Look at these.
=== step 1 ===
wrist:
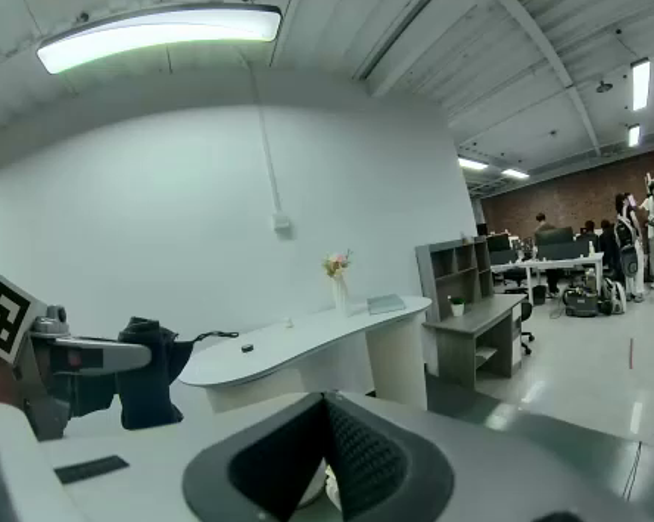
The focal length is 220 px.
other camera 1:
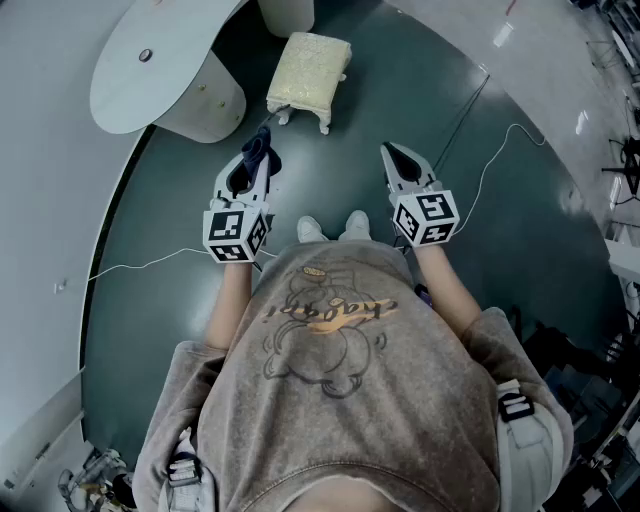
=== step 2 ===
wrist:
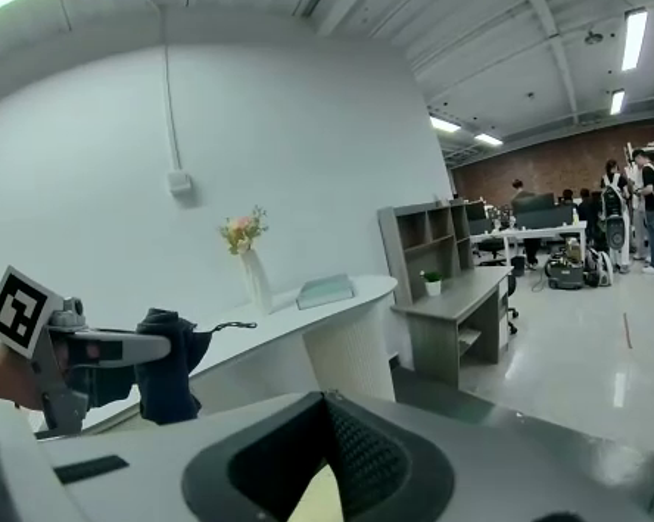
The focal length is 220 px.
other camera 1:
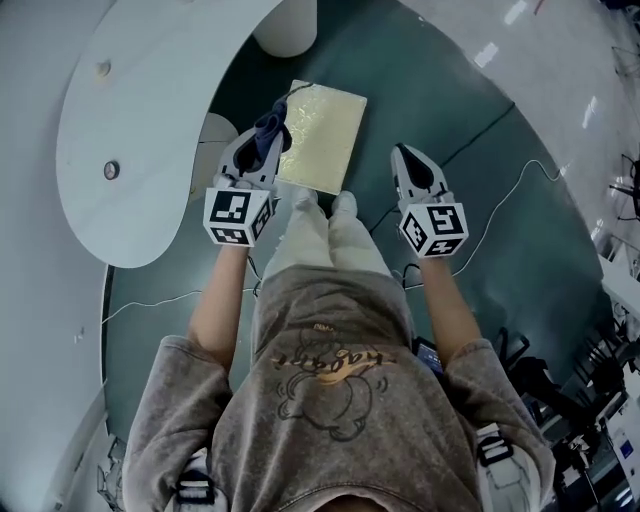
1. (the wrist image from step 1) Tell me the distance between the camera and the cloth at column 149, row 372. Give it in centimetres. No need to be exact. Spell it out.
eighteen centimetres
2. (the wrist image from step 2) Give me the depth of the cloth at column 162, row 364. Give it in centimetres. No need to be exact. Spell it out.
nineteen centimetres
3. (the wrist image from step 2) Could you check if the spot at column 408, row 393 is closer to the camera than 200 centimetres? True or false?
true
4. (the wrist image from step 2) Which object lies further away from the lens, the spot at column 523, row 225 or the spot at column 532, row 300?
the spot at column 523, row 225
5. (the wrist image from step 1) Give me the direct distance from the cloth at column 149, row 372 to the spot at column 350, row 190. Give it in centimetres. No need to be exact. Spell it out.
one hundred fifty centimetres
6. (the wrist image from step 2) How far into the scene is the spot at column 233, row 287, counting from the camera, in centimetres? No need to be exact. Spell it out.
ninety-one centimetres
